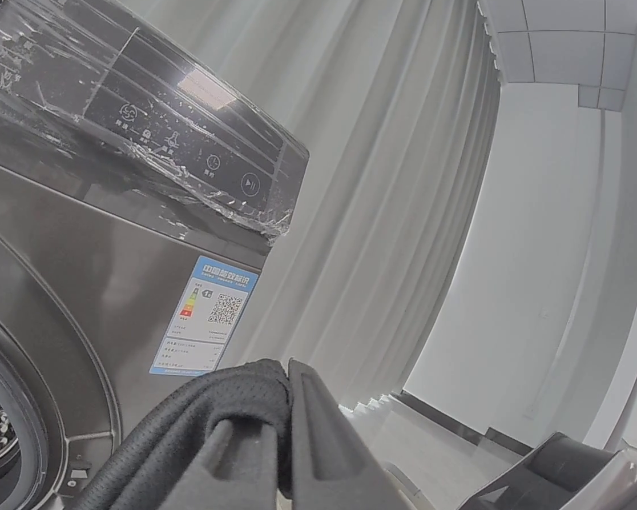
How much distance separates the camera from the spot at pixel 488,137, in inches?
86.2 inches

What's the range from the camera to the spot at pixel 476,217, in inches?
90.1 inches

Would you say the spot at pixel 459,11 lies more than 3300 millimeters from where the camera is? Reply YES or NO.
NO

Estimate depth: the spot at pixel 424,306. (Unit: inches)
78.9 inches

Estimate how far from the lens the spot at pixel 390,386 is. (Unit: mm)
2118 millimeters

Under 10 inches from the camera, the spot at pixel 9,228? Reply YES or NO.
YES

